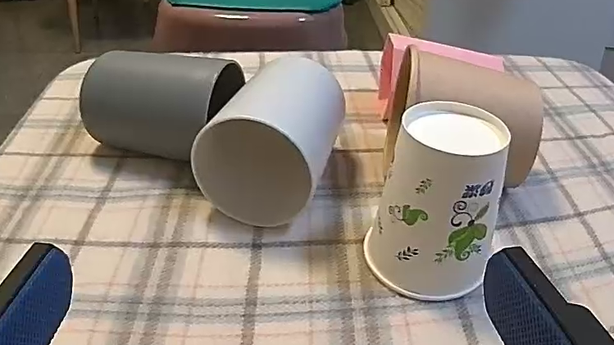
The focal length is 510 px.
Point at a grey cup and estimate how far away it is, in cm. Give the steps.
Position in the image: (142, 102)
Edge pixels: (155, 155), (165, 53)
Span in pixels = √((165 - 155)² + (155 - 53)²) = 102 px
Real span ≈ 6.8 cm
Distance from the camera = focal length · real span / span in pixels = 510 · 6.8 / 102 = 34.0 cm
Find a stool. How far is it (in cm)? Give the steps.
Position in the image: (202, 13)
Edge pixels: (157, 14), (343, 14)
Span in pixels = 343 - 157 = 186 px
Real span ≈ 31.6 cm
Distance from the camera = focal length · real span / span in pixels = 510 · 31.6 / 186 = 86.6 cm
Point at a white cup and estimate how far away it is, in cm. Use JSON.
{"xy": [429, 238], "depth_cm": 22.4}
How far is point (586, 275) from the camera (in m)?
0.237
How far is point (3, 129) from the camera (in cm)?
135.3
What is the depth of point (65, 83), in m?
0.456
